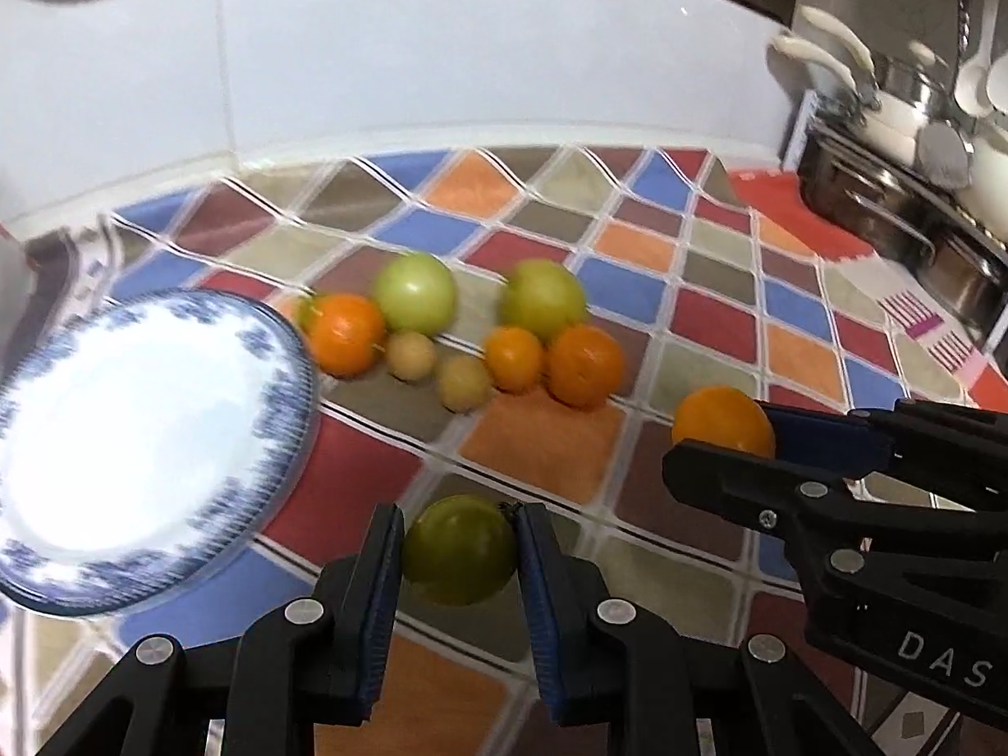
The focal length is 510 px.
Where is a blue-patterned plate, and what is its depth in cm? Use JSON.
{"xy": [147, 437], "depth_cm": 22.3}
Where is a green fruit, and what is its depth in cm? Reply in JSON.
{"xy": [462, 552], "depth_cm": 10.6}
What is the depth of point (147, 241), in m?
0.353
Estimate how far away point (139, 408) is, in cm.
23.6
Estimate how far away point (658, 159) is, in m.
0.486
